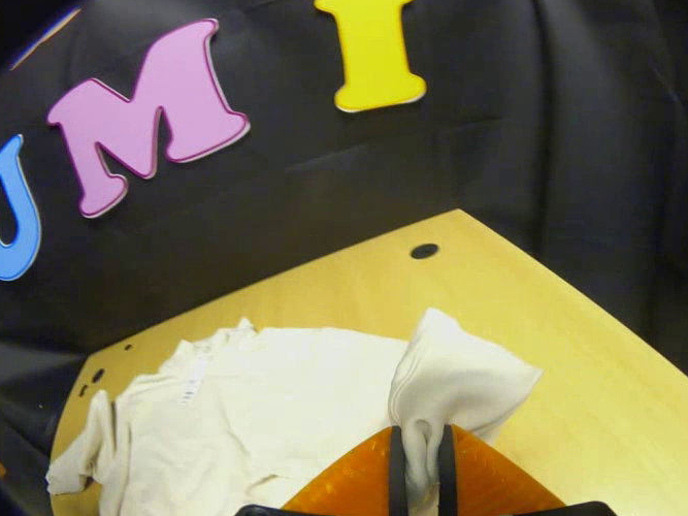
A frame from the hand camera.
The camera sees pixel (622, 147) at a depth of 0.433m.
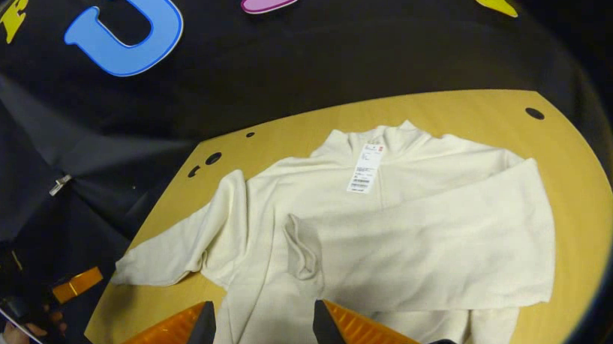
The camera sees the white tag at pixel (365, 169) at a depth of 0.395m.
